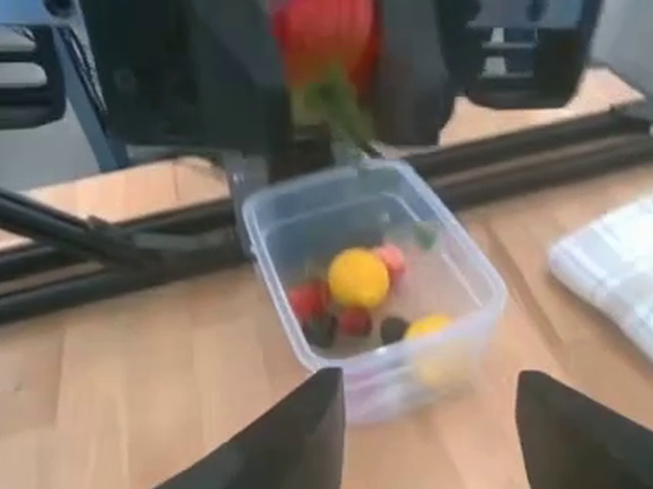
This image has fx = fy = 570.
Given a maximum jaw aperture of 20 millimeters, is the yellow lemon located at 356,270 narrow enough to be grasped between the jaws? No
camera frame: the location of the red strawberry located at 310,299 relative to the yellow lemon located at 356,270, as left/right, up/down, forward/back distances? Left by 33 millimeters / down by 20 millimeters / forward by 3 millimeters
